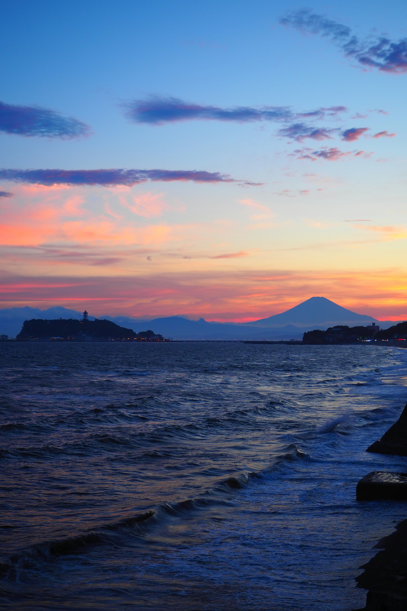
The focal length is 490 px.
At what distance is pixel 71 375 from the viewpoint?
53.3 m

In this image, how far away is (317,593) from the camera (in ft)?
20.1

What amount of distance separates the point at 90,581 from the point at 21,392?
101 feet

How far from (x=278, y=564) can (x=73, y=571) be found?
2980 millimetres

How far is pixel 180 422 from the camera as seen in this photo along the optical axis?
22406 millimetres

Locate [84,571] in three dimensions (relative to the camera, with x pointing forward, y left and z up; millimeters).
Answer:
(7031, 1720, -3839)

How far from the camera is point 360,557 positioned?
23.5ft

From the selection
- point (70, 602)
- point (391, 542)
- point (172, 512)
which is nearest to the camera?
point (70, 602)

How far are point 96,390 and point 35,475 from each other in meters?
25.3

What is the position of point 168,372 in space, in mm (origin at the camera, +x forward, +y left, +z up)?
(60656, 4374, -8331)

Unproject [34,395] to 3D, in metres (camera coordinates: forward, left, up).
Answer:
(33.38, 11.57, -6.17)

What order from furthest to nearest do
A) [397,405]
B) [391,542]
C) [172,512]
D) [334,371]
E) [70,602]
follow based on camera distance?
[334,371], [397,405], [172,512], [391,542], [70,602]

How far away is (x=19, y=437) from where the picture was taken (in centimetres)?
1830

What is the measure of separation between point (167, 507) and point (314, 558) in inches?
139

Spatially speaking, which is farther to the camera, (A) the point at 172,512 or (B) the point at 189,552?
(A) the point at 172,512

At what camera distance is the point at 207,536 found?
27.6 feet

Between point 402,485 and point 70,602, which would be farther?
point 402,485

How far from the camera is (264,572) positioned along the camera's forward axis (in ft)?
22.4

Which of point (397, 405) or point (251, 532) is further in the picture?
point (397, 405)

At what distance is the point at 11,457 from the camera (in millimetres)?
14945

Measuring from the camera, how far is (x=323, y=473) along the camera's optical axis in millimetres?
12836

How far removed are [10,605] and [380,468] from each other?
9.97 m

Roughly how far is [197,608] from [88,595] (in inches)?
57.8
